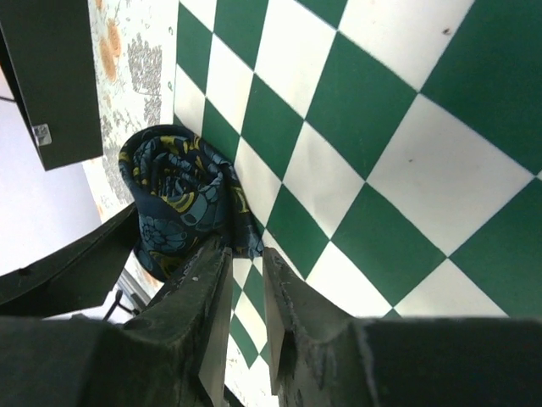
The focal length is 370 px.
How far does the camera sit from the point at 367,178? Depth: 136 mm.
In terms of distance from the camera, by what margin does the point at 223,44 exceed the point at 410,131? The point at 223,44 is 64 mm farther back.
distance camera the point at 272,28 Looks like 150 mm.
